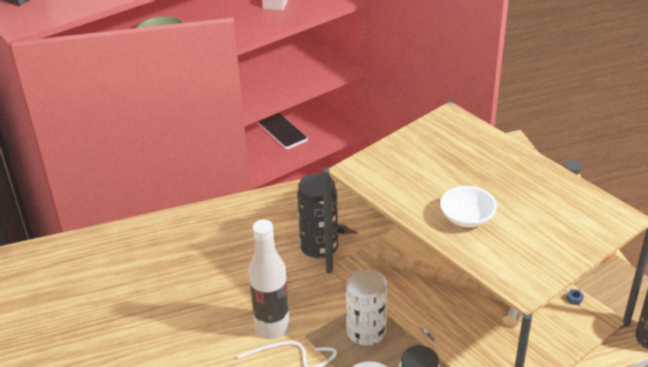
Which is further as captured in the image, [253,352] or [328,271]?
[328,271]

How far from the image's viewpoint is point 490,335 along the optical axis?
1.569m

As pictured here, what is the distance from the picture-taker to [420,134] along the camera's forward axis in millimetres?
1624

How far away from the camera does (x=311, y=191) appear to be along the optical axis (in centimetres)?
164.4

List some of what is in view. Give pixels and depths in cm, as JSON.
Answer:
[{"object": "nut", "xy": [575, 293], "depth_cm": 162.8}, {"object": "bowl", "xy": [468, 206], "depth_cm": 147.0}]

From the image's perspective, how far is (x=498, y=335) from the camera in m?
1.569

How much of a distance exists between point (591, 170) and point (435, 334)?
1692 millimetres

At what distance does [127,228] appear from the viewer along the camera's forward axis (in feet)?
5.942

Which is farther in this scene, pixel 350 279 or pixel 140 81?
pixel 140 81

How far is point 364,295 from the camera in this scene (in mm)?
1491

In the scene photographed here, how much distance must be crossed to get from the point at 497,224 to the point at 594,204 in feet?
0.539

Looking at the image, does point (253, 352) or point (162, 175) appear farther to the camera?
point (162, 175)

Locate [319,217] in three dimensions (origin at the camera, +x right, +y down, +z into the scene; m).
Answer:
(-0.007, 0.060, 1.661)

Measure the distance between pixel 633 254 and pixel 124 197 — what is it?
1537 millimetres

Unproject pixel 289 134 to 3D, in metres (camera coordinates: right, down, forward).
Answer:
(-0.095, -0.135, 2.568)

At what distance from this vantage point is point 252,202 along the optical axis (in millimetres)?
1860

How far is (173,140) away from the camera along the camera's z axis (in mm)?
2013

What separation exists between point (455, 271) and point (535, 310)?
383 mm
